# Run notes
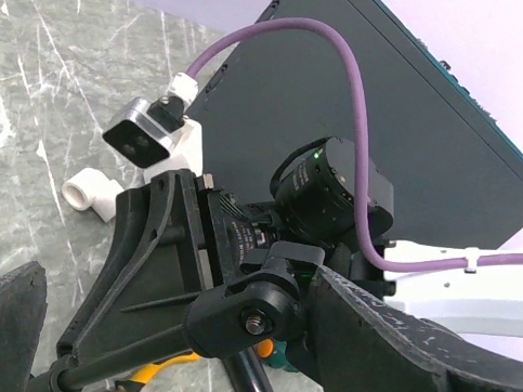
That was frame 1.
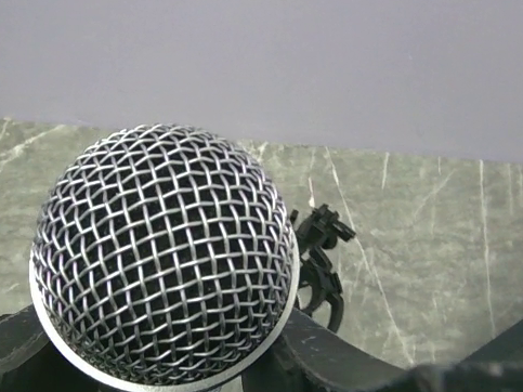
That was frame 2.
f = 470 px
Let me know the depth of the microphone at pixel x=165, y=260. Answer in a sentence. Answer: It's about 8 cm away.
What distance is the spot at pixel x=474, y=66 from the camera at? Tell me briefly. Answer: Estimated at 57 cm.
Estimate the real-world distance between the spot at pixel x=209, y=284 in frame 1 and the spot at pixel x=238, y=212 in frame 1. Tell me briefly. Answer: Just about 6 cm.
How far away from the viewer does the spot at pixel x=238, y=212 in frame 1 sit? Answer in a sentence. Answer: I'd estimate 32 cm.
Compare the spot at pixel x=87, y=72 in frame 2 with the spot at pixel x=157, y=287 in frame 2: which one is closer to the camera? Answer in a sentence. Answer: The spot at pixel x=157, y=287 in frame 2 is nearer.
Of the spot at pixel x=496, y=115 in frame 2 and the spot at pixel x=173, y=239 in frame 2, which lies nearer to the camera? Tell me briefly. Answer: Closer: the spot at pixel x=173, y=239 in frame 2
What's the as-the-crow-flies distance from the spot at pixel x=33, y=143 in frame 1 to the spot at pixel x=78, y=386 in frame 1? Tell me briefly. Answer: approx 31 cm
